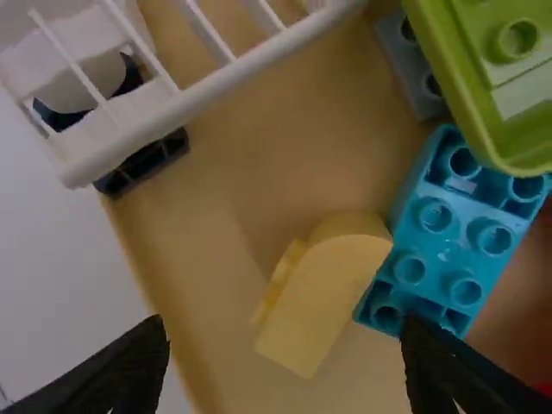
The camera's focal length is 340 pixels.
the curved yellow block grasp width: 2.6 centimeters
the curved yellow block span: 5.5 centimeters
the blue brick distance to camera: 9.7 centimeters
